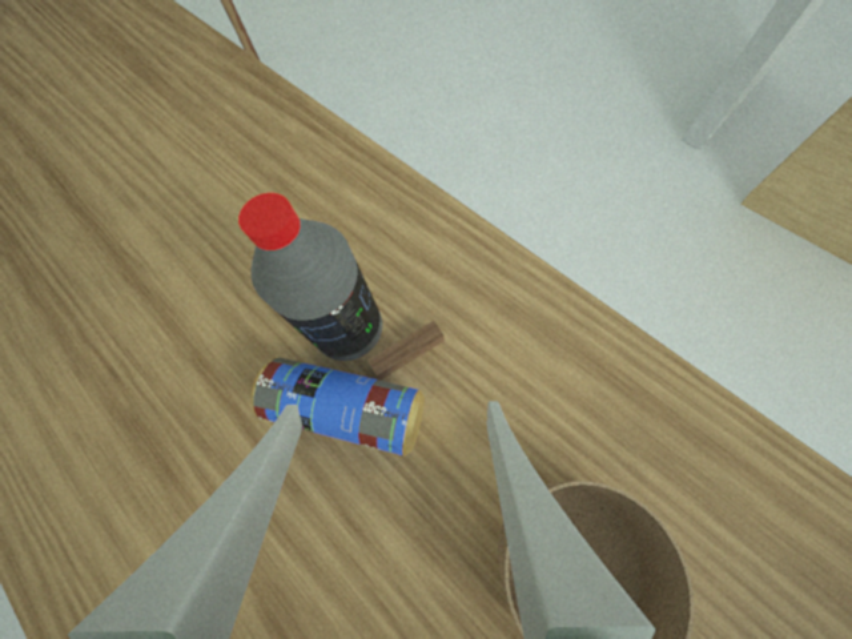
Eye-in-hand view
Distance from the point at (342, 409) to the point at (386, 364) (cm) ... 6.2 centimetres
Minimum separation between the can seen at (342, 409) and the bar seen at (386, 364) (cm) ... 0.6 centimetres
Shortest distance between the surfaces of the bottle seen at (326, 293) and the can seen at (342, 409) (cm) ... 1.4 centimetres
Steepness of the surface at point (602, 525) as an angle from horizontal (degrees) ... 0 degrees
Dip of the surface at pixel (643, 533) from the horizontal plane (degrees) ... 88 degrees
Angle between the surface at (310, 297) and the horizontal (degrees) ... 59 degrees
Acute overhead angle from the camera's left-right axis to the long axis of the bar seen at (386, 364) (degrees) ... 32 degrees
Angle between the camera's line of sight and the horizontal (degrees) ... 68 degrees
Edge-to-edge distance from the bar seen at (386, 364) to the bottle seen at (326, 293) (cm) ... 1.2 centimetres
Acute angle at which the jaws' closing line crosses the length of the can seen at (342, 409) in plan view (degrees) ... 15 degrees
